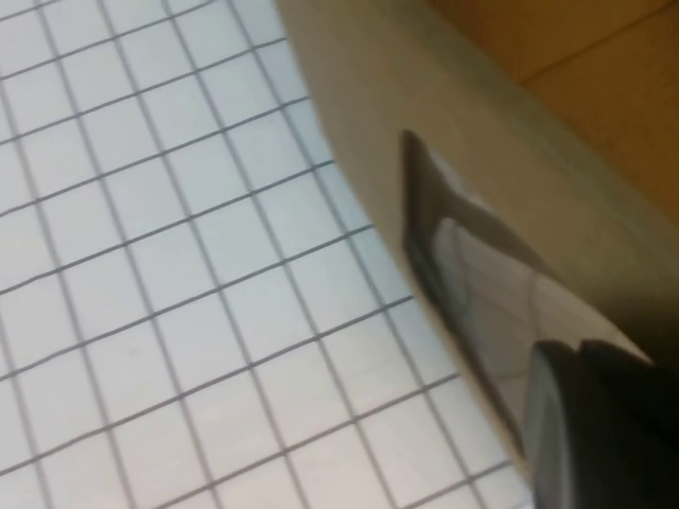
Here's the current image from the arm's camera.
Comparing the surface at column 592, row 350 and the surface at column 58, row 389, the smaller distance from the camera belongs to the surface at column 592, row 350.
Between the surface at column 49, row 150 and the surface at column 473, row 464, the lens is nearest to the surface at column 473, row 464.
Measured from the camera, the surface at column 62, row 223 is 15.3 in away.
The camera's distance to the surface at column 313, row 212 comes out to 15.0 in.
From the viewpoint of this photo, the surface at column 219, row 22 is 17.2 in away.
